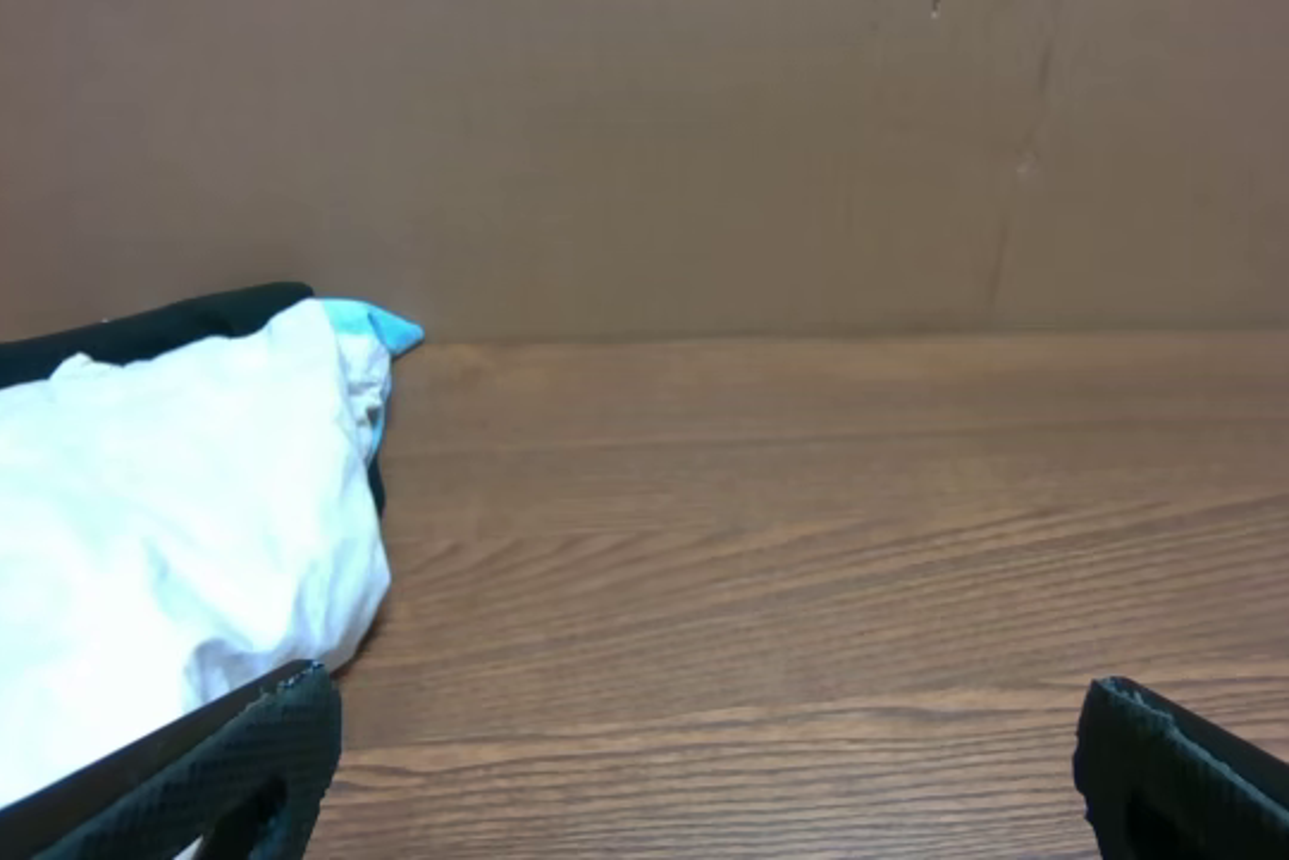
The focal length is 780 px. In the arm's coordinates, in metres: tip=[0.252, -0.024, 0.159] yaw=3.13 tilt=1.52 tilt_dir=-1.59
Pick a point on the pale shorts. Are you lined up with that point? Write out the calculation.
Pale shorts: pixel (113, 526)
Spot straight below the gripper: below the picture
Gap right in the picture ≈ -0.216 m
Gap up in the picture ≈ 0.164 m
Picture right, in the arm's axes = (cos(yaw), sin(yaw)) = (cos(3.13), sin(3.13)) = (-1.000, 0.012)
Picture up, in the arm's axes = (-sin(yaw), cos(yaw)) = (-0.012, -1.000)
Move = gap right × picture right + gap up × picture up = -0.216 × (-1.000, 0.012) + 0.164 × (-0.012, -1.000) = (0.214, -0.167) m
Target = tip + move = (0.252, -0.024) + (0.214, -0.167) = (0.466, -0.191) m
Distance to move = √(0.214² + (-0.167)²) = 0.271 m
Lined up (within 0.02 m)? 0.271 ≥ 0.02, so no
